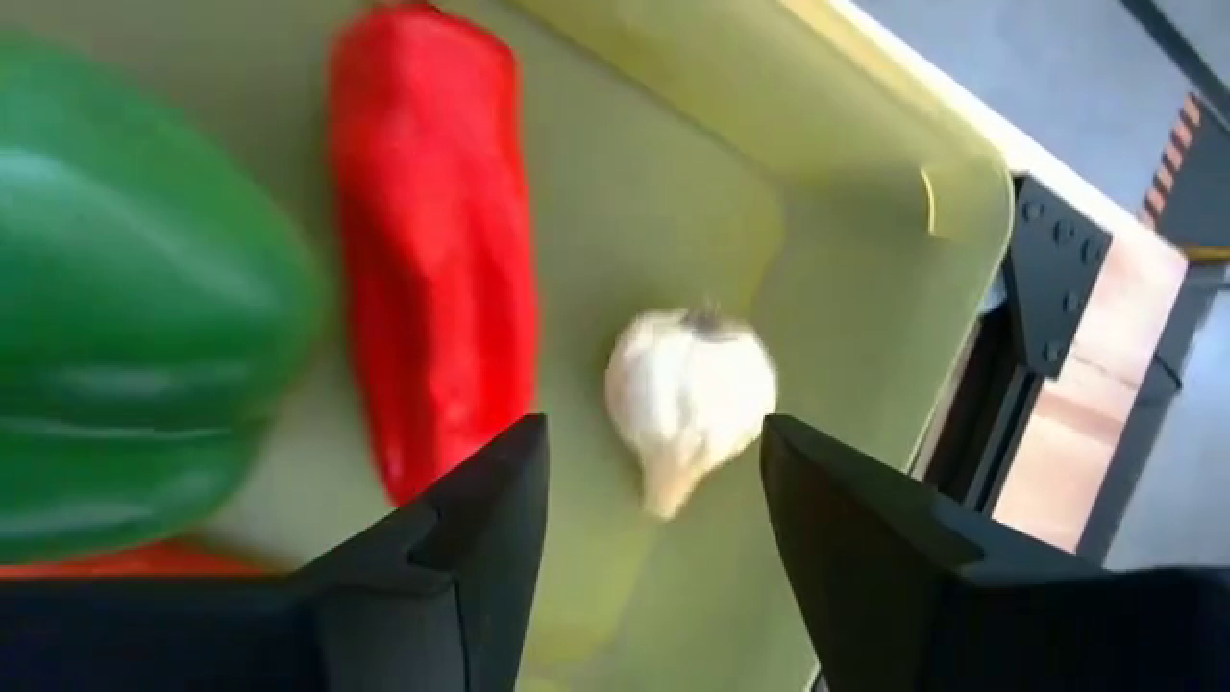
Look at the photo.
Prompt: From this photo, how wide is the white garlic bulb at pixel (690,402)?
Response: For the white garlic bulb at pixel (690,402), the width is 5.0cm.

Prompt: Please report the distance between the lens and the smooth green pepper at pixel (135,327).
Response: In this image, the depth of the smooth green pepper at pixel (135,327) is roughly 8.0cm.

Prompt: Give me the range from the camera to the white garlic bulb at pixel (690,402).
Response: Along the camera's viewing axis, the white garlic bulb at pixel (690,402) is 17.0cm out.

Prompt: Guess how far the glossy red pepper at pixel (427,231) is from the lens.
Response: The distance between the lens and the glossy red pepper at pixel (427,231) is 12.5cm.

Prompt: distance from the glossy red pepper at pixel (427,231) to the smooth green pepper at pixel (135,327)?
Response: The smooth green pepper at pixel (135,327) lies at a distance from the glossy red pepper at pixel (427,231) of about 5.5cm.

